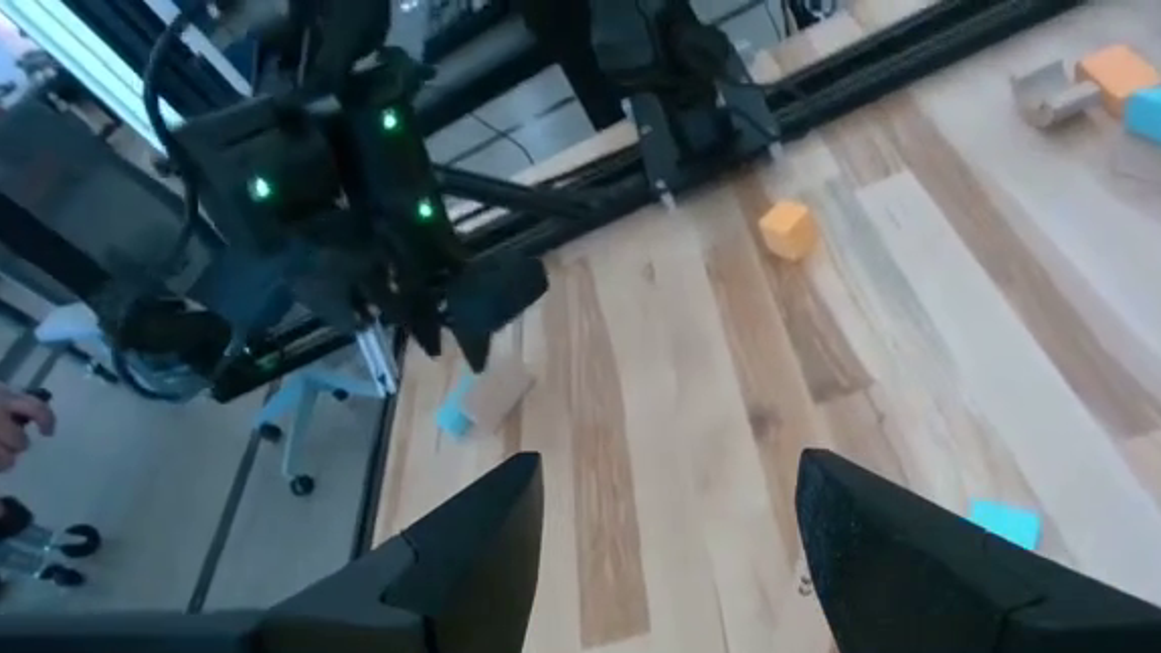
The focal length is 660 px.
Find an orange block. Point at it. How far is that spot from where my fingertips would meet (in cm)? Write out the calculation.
Where the fingertips would meet: pixel (674, 481), depth ≈ 10.9 cm
Orange block: pixel (1117, 69), depth ≈ 45.5 cm
Forward = object depth - fingertip depth = 45.5 - 10.9 = 34.6 cm
Right of the fingertips ≈ 34.6 cm
Down from the fingertips ≈ -23.0 cm
Distance = √(forward² + right² + down²) = √(34.6² + 34.6² + (-23.0)²) = 54.1 cm
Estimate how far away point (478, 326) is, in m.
0.423
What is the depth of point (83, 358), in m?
3.450
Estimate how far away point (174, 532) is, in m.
2.305
